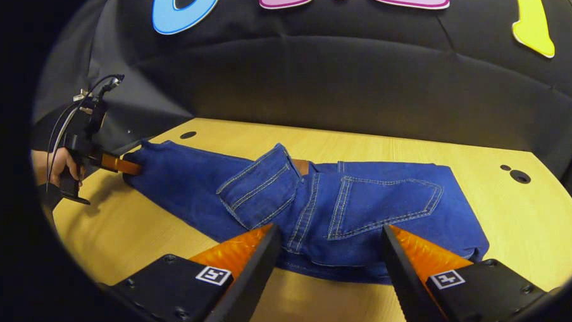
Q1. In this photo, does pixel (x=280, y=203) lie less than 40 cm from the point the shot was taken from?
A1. Yep

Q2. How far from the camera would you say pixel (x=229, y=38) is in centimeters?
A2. 37.7

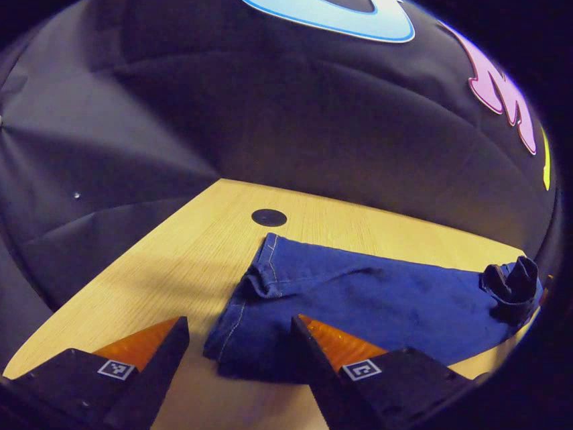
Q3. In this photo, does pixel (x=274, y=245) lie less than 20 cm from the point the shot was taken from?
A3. Nope

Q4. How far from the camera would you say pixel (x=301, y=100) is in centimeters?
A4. 28.6

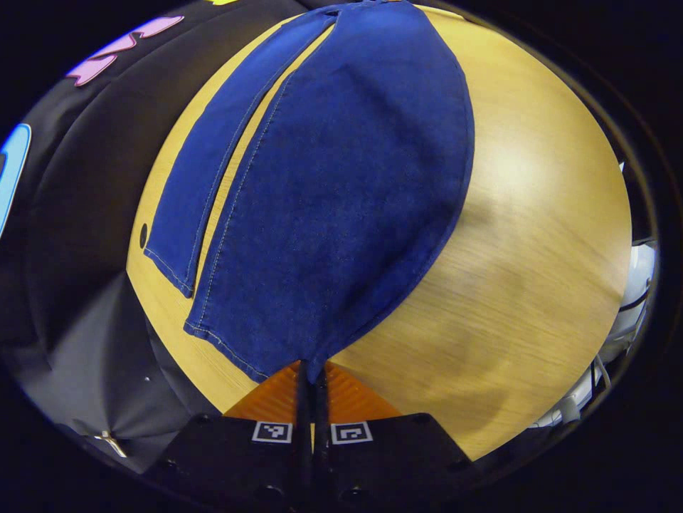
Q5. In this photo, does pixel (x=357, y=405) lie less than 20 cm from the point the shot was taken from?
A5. Yep

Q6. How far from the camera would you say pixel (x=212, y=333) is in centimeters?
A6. 19.1

